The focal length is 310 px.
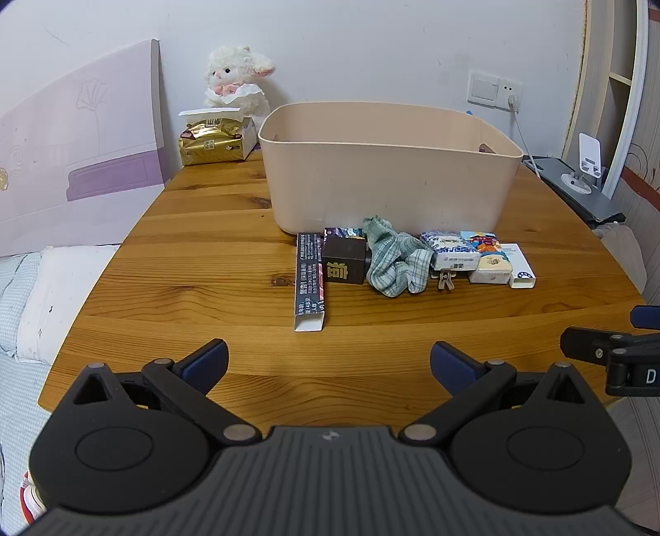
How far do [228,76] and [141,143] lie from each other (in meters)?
0.283

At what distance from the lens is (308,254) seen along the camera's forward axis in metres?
0.299

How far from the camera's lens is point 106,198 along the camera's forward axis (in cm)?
67.9

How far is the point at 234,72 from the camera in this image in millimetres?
530

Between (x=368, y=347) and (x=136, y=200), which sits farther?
(x=136, y=200)

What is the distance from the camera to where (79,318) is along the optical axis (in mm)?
258

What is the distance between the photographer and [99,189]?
0.662 metres

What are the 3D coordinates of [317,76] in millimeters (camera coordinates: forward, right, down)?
(640, -35, -464)

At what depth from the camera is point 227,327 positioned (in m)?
0.261

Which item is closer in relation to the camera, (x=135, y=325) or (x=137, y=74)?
(x=135, y=325)

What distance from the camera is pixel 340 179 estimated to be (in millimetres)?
289

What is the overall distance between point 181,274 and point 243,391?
163 millimetres

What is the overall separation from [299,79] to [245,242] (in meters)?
0.517

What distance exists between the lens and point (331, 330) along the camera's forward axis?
26.0 centimetres

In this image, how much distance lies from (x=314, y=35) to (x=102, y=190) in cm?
68.4

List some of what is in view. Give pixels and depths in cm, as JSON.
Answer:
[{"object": "long dark carton", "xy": [309, 285], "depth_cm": 26.7}, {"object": "blue-white tissue pack", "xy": [451, 249], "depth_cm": 28.0}, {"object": "green checked cloth", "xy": [396, 264], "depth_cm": 27.7}, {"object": "beige plastic bin", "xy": [392, 186], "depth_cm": 29.1}, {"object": "small dark box", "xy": [345, 262], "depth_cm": 28.4}, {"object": "gold packet", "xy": [212, 142], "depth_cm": 51.6}]

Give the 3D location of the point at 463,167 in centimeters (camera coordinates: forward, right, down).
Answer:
(27.3, 12.9, -10.0)

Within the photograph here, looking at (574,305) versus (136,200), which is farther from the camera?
(136,200)
